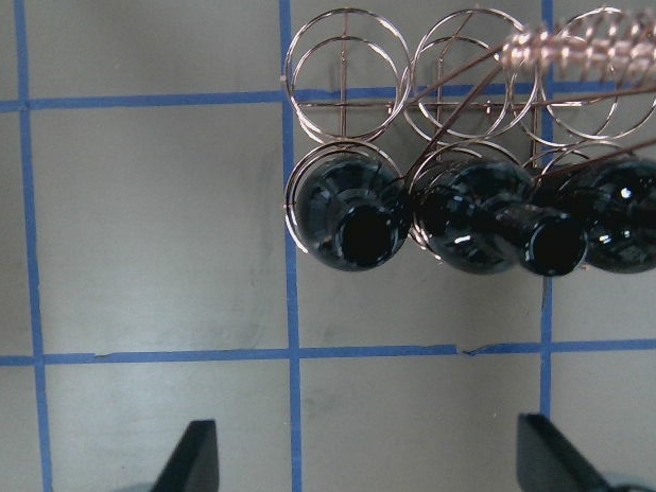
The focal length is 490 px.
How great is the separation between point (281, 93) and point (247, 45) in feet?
0.174

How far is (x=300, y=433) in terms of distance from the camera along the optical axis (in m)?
0.474

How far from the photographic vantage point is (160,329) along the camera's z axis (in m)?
0.467

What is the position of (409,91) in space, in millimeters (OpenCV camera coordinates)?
(73, -140, 442)

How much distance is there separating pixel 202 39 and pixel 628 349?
491 millimetres

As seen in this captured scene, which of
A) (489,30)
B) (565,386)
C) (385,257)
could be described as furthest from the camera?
(565,386)

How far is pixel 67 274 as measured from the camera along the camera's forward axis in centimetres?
46.4

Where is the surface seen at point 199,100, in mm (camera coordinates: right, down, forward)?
(-118, -134, 448)

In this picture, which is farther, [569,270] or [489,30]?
[489,30]

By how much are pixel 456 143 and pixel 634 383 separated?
0.942ft

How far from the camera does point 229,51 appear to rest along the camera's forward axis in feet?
1.456

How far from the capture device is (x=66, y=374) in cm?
47.2

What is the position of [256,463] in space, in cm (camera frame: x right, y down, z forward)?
(-6.9, 21.1, 47.7)

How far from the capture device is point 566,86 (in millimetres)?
441

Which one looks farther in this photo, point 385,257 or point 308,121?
point 308,121

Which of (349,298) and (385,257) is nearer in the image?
(385,257)

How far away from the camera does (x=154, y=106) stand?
1.474 ft

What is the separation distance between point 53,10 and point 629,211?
49.4 cm

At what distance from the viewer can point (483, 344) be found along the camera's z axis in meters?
0.464

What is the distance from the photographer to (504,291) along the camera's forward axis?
1.506 feet

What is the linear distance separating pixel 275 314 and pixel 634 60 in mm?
338

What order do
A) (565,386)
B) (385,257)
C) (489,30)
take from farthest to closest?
1. (565,386)
2. (489,30)
3. (385,257)

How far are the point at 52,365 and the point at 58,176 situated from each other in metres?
0.180
